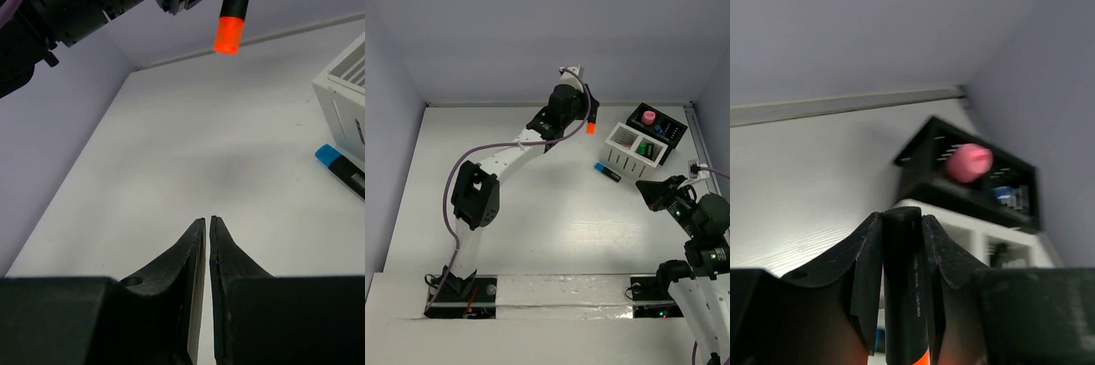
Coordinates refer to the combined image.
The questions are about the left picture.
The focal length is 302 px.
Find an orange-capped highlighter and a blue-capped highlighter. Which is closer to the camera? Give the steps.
Orange-capped highlighter: at (230, 29), depth ~ 29.4 cm
Blue-capped highlighter: at (347, 173), depth ~ 38.6 cm
Comparison: 29.4 < 38.6
Answer: orange-capped highlighter
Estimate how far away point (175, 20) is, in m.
0.77
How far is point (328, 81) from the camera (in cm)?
32.5
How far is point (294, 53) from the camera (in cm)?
58.1
